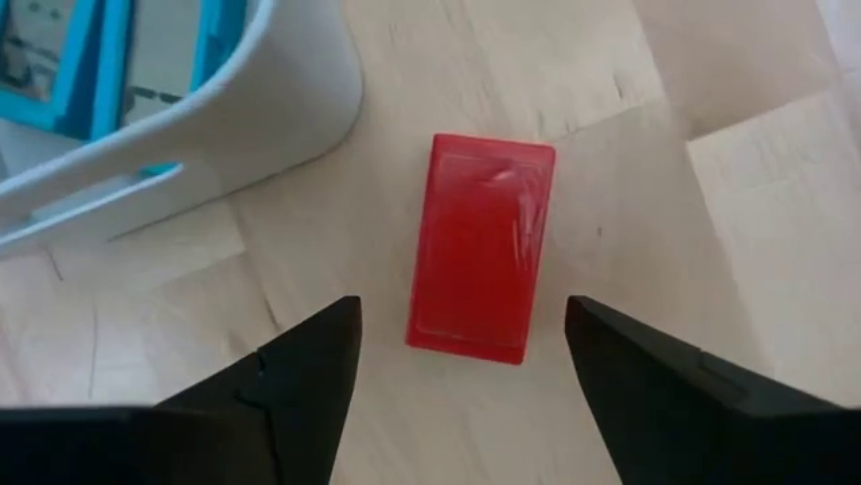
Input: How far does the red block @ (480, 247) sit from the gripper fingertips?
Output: 1.8 cm
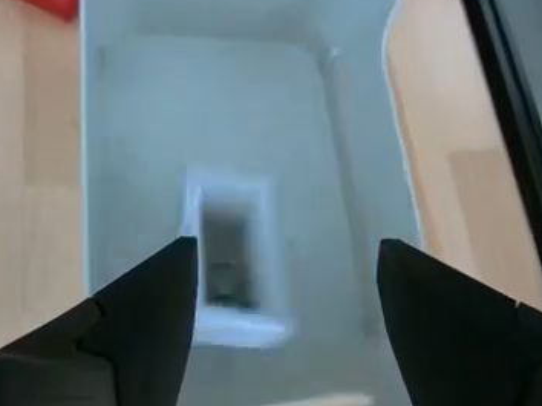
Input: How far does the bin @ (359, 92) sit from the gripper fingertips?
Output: 16.4 cm
